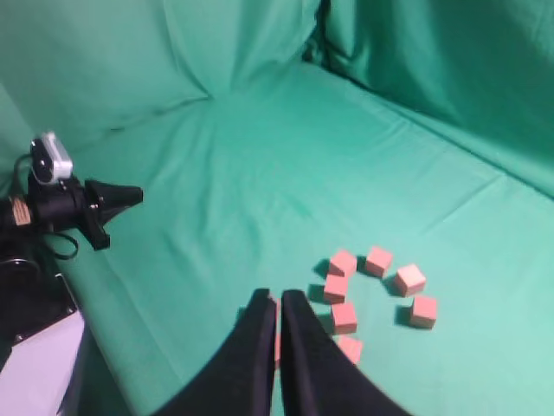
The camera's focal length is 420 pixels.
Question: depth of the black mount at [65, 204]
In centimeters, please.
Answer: 53.2 cm

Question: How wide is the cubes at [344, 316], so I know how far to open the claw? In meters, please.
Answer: 0.031 m

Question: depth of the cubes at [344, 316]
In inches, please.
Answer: 22.2 in

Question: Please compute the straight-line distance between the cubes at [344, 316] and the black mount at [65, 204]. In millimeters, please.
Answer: 383 mm

